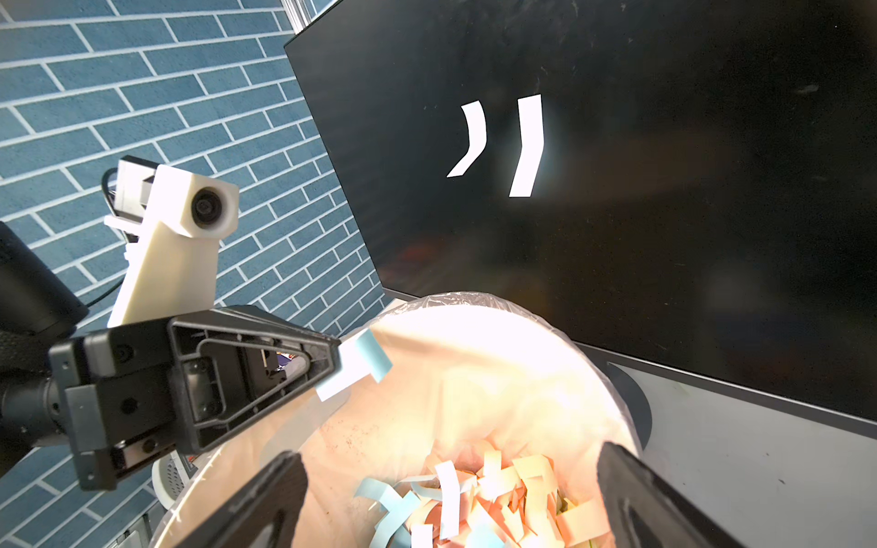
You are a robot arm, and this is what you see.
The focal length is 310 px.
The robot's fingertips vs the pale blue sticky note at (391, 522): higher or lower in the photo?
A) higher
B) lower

A

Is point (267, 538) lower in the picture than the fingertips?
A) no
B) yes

B

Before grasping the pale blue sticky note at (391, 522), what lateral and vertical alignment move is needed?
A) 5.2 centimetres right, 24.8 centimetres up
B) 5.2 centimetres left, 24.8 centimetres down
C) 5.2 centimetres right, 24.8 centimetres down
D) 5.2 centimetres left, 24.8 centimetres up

B

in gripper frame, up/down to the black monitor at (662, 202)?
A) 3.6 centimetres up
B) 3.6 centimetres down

A

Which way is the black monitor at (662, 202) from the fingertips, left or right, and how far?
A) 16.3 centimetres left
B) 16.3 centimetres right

B

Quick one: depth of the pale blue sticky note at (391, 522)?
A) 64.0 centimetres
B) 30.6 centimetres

B

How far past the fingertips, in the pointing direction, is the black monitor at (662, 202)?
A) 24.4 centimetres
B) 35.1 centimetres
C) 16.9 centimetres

C

